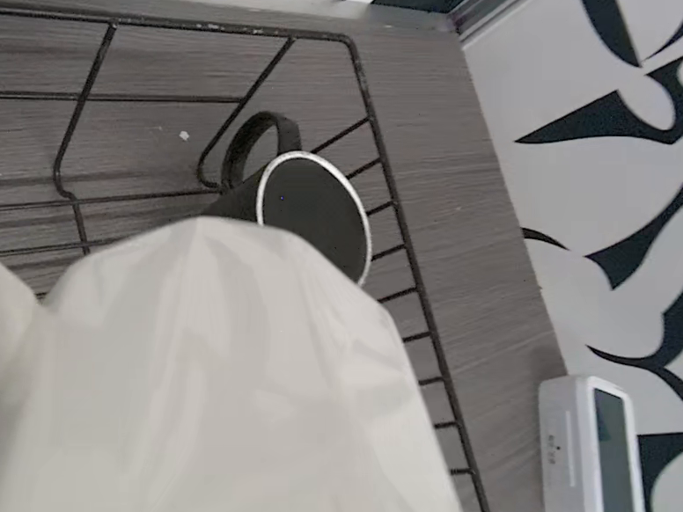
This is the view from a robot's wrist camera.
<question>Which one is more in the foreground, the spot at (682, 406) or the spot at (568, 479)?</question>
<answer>The spot at (568, 479).</answer>
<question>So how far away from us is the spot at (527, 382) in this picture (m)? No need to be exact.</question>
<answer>0.63 m, roughly.</answer>
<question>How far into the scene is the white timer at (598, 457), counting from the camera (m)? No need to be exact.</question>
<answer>0.59 m.</answer>
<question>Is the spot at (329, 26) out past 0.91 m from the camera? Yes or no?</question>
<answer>No.</answer>
